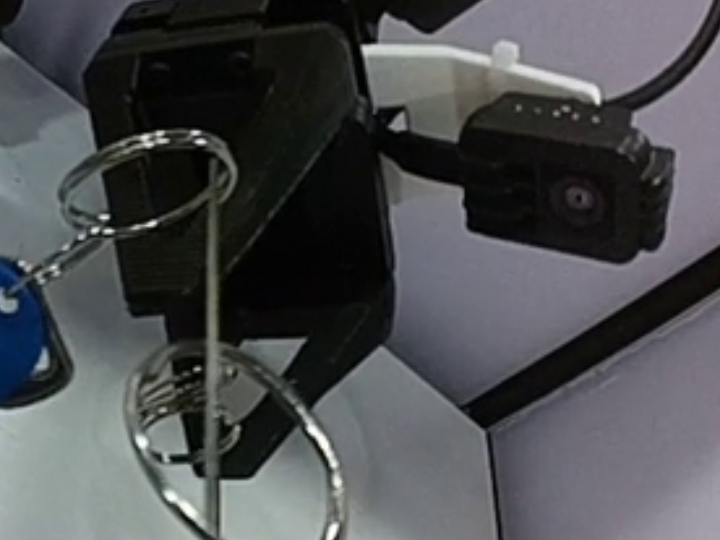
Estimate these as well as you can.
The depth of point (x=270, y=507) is 661 millimeters.
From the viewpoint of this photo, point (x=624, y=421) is 944 millimeters away.
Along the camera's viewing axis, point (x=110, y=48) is 215 millimeters out.
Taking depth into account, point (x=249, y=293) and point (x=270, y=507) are 452 millimeters apart.
